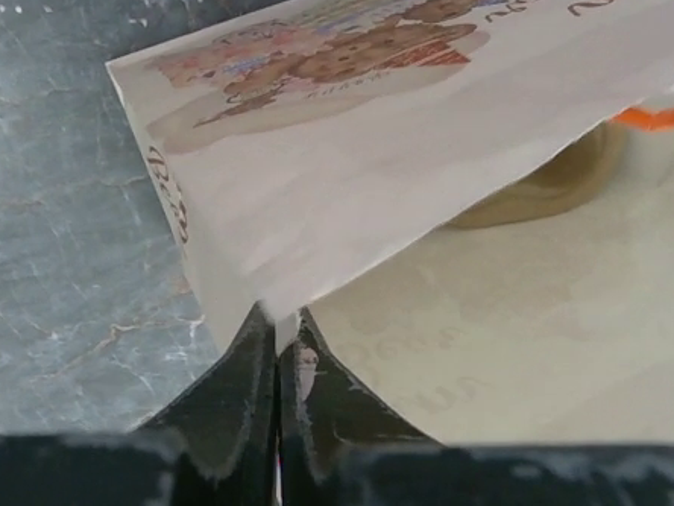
Operator: Pixel (73, 259) from pixel (395, 58), distance?
[A] 12.6cm [B] 24.3cm
Robot: [B] 24.3cm
Operator: Pixel (577, 265) is how far from pixel (624, 234)?
Robot: 2.6cm
Operator: Say how far pixel (274, 186) is from pixel (648, 202).
[A] 32.6cm [B] 13.3cm [C] 8.5cm [D] 20.9cm
Robot: [D] 20.9cm
Operator: the depth at pixel (395, 58)?
[A] 31.1cm [B] 7.6cm [C] 19.4cm [D] 12.2cm
Robot: [C] 19.4cm
Operator: At what distance from the camera does pixel (648, 202) appear?
[A] 17.8cm [B] 49.6cm [C] 29.7cm
Robot: [C] 29.7cm
Operator: distance camera pixel (73, 259)
[A] 36.1cm [B] 18.1cm
Robot: [A] 36.1cm
Operator: depth of pixel (577, 265) relative to pixel (274, 186), how much more
[A] 6.7cm [B] 13.6cm [C] 56.1cm [D] 27.6cm
Robot: [B] 13.6cm
